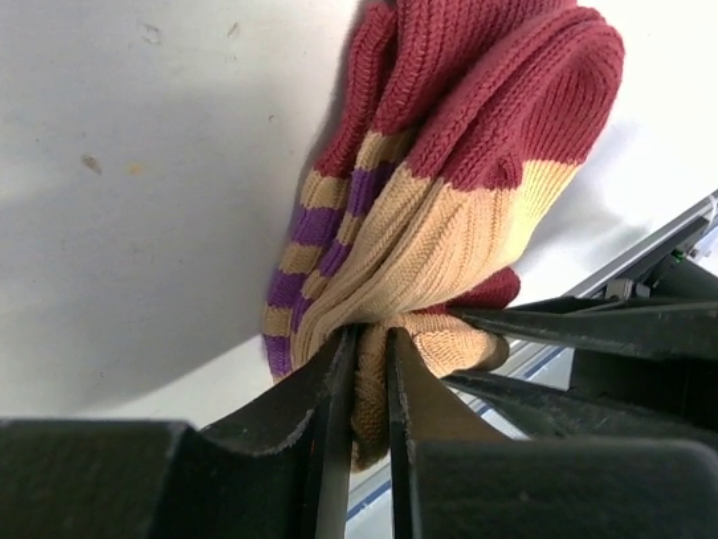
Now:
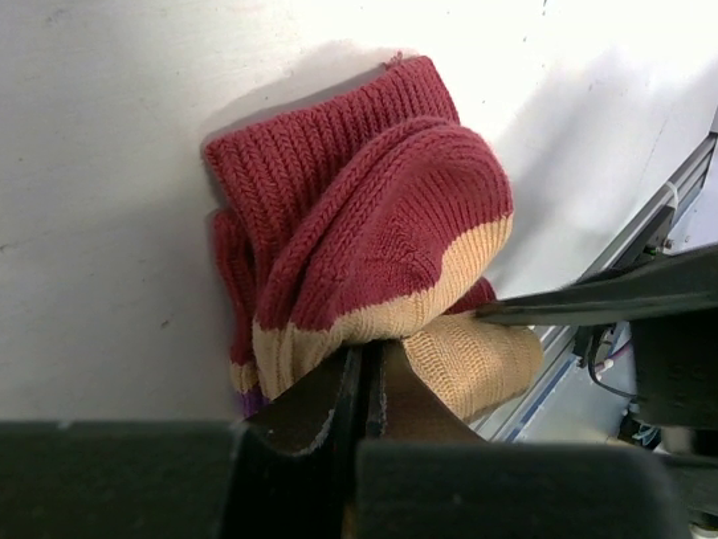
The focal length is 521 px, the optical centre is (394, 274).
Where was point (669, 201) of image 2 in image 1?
[706, 214]
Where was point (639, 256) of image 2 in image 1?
[664, 258]
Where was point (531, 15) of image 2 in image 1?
[652, 15]
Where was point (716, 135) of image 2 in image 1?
out of view
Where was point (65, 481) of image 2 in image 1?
on the gripper
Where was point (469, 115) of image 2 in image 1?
hidden
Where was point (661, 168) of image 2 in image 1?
[709, 179]
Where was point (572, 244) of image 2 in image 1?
[613, 228]
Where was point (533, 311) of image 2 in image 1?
moved
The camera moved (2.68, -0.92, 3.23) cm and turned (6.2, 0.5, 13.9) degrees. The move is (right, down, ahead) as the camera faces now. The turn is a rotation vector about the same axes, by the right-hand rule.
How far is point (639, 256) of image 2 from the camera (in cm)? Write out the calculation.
Match in image 1: (664, 258)
Lens distortion: small
Corrected for the turn = (664, 258) rotated by (-6.2, -0.5, -13.9) degrees = (652, 250)
Parallax in x = 652 − 639 = 13 px
Pixels from centre = 652 − 394 = 258 px
Depth = (focal length × move right − pixels from centre × move ahead) / parallax = (521 × 2.68 − 258 × 3.23) / 13 = (1396.28 − 833.34) / 13 = 562.94 / 13 = 43.3 cm
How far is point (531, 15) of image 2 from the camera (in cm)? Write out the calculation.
Match in image 1: (652, 15)
Lens distortion: small
Corrected for the turn = (652, 15) rotated by (-6.2, -0.5, -13.9) degrees = (574, 33)
Parallax in x = 574 − 531 = 43 px
Pixels from centre = 574 − 394 = 180 px
Depth = (focal length × move right − pixels from centre × move ahead) / parallax = (521 × 2.68 − 180 × 3.23) / 43 = (1396.28 − 581.4) / 43 = 814.88 / 43 = 19.0 cm
